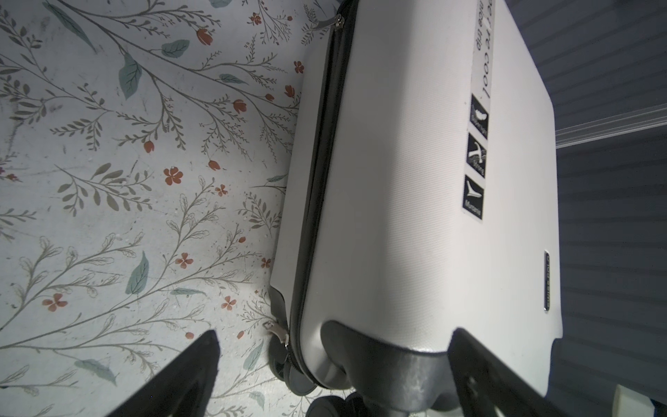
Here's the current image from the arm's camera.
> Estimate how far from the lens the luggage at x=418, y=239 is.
~0.120 m.
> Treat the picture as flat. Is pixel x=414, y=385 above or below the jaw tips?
Below.
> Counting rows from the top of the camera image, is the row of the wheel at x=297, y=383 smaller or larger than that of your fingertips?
Larger.
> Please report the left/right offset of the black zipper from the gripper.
0.007 m right.
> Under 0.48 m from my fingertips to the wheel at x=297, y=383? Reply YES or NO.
YES.
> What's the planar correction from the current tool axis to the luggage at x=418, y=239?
0.044 m right, 0.020 m up.
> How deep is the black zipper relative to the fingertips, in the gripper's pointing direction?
~0.151 m.
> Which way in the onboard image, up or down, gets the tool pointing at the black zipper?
Up.
